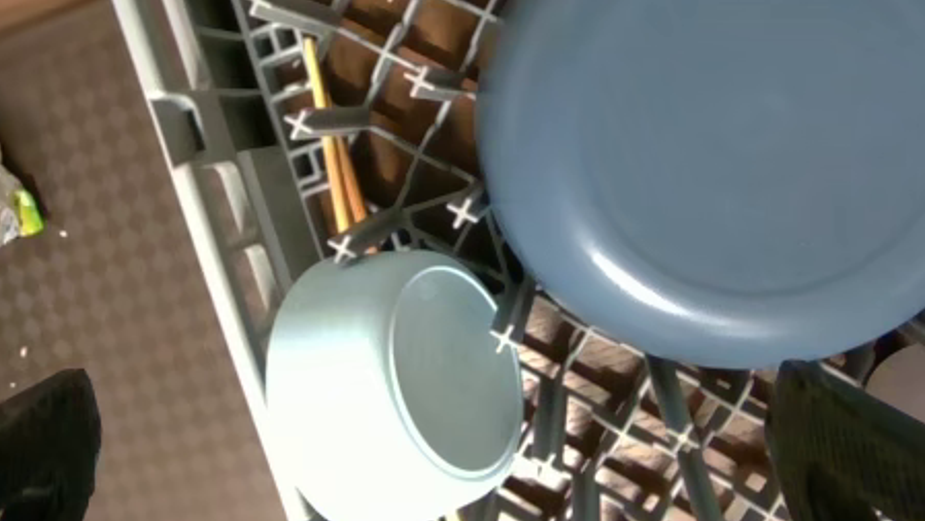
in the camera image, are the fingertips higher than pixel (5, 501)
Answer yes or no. Yes.
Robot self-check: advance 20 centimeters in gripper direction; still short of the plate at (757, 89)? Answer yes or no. No.
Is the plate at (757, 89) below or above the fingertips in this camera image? The plate at (757, 89) appears above the fingertips in the camera image.
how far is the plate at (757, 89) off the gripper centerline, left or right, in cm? 11 centimeters to the right, roughly.
